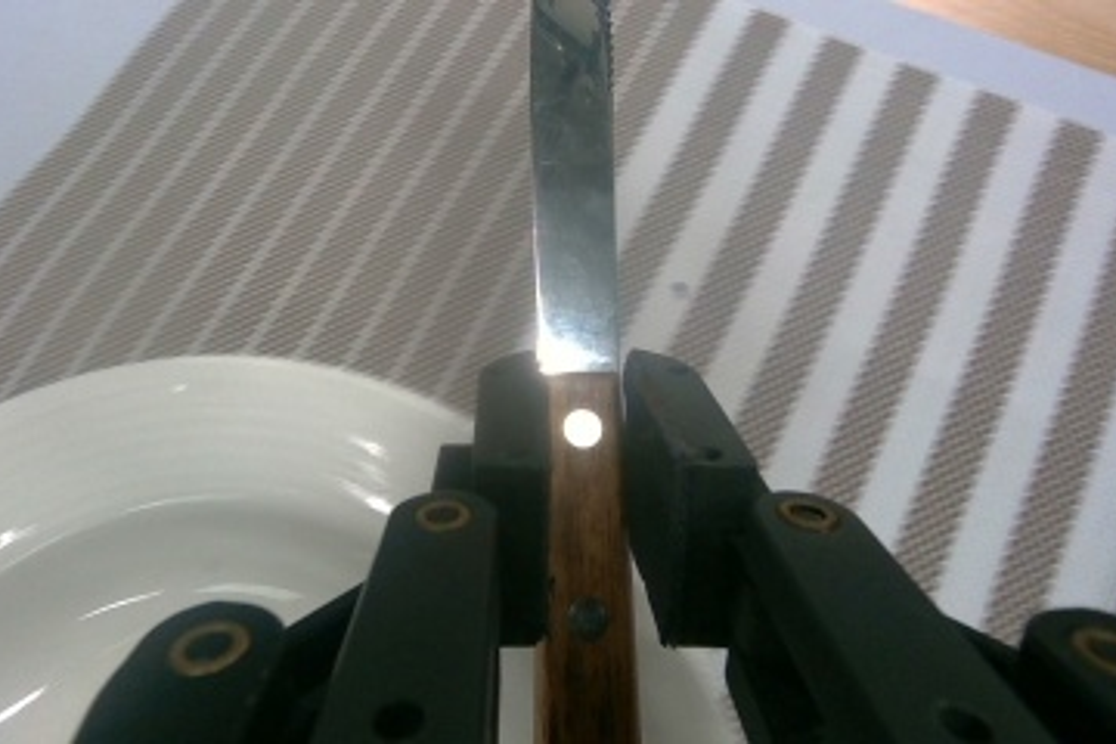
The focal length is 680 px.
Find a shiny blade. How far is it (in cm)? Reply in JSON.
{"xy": [581, 110], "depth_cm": 9.7}
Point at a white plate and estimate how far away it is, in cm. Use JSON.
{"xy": [175, 485], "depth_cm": 13.8}
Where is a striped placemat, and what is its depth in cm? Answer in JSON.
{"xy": [900, 243], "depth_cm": 17.9}
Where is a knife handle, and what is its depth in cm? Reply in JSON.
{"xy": [584, 677], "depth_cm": 8.3}
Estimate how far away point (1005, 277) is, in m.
0.175
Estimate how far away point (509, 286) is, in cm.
17.9
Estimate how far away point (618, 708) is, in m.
0.082
